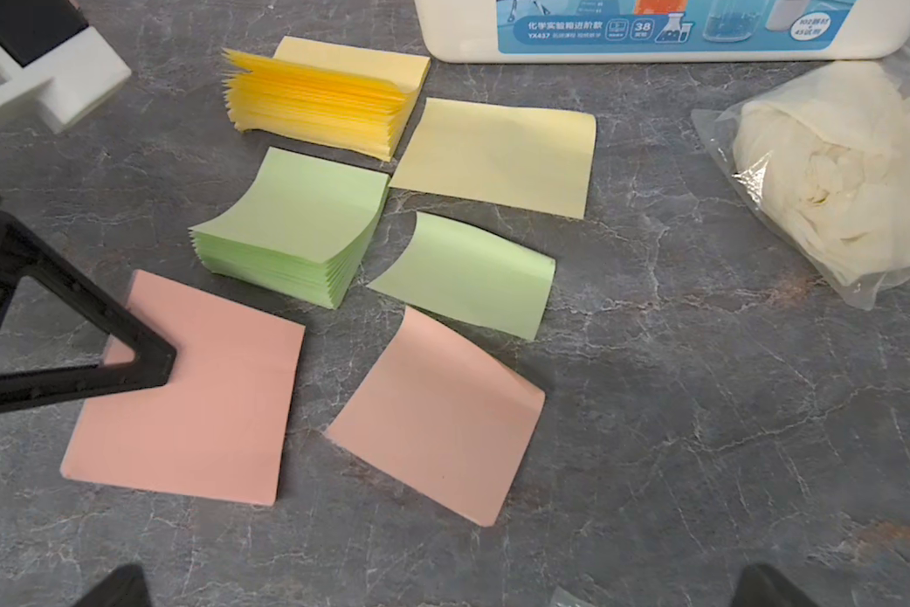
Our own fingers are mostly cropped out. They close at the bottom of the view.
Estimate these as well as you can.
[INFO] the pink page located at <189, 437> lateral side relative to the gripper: Left
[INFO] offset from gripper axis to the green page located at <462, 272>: 1.0 centimeters right / 4.9 centimeters down
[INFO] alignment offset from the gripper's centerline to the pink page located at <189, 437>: 11.1 centimeters left / 9.1 centimeters down
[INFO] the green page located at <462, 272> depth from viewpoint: 29.7 centimeters
